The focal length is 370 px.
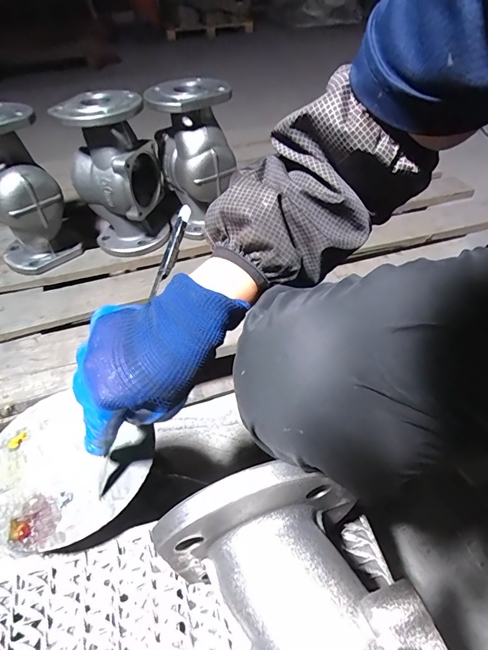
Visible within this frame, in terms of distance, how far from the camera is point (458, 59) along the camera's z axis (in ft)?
0.66

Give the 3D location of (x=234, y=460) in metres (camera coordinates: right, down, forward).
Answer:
(-0.014, 0.216, 0.591)

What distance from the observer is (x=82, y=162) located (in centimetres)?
69.7

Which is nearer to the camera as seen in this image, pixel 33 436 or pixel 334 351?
pixel 334 351

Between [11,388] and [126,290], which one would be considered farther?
[126,290]

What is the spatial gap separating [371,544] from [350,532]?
0.063 feet

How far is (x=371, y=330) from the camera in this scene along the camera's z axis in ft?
0.66

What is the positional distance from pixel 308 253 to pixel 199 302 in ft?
0.33

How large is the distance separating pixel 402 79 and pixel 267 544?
29.6 cm

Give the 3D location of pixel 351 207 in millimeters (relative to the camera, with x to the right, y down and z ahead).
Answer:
(85, -93, 295)

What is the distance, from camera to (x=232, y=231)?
11.32 inches

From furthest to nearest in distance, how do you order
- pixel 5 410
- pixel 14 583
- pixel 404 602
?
pixel 5 410, pixel 14 583, pixel 404 602

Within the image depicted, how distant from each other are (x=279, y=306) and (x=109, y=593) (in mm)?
291

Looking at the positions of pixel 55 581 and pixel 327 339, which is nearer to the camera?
pixel 327 339

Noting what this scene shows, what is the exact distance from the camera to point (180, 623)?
302 millimetres

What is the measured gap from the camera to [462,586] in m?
0.47

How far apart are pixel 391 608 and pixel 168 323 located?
0.685 feet

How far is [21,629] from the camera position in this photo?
305mm

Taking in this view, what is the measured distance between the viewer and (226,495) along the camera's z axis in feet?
0.70

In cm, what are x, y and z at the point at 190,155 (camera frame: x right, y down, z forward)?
(-10.2, -32.4, 70.9)

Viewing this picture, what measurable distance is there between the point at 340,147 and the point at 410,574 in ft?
1.72

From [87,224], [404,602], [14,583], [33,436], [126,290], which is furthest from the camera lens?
[87,224]

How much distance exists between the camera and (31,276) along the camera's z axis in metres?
0.75
